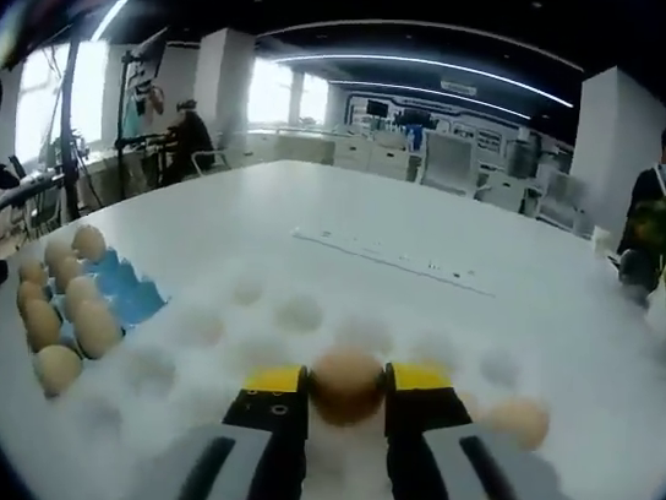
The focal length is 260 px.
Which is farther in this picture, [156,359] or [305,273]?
[305,273]

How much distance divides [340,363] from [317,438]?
0.141 feet

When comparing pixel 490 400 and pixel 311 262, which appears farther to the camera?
pixel 311 262

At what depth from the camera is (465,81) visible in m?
4.463

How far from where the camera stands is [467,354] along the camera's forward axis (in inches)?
6.41

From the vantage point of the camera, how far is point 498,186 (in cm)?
190.4

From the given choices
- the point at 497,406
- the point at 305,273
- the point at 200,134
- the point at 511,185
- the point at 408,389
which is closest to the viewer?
the point at 408,389

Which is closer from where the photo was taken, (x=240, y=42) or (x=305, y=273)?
(x=305, y=273)

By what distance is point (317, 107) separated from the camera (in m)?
5.316

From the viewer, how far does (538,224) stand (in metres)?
0.624

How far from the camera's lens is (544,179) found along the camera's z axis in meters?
1.851

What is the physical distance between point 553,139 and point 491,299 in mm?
7246

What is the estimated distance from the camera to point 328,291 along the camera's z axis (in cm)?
26.4

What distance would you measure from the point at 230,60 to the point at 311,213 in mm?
4287

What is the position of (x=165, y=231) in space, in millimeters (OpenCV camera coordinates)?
(-264, -28, 345)

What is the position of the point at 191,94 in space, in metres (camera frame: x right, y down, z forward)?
(-2.656, -2.818, 3.604)

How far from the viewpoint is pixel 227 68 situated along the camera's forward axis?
311.1 centimetres

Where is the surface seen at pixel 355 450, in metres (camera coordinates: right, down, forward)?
(0.010, 0.098, 0.098)

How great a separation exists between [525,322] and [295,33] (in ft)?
16.461

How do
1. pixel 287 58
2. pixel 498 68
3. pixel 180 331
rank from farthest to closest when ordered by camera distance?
pixel 287 58 > pixel 498 68 > pixel 180 331

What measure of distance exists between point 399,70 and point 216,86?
420.3cm

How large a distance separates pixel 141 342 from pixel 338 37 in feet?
16.204

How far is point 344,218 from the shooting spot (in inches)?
18.12
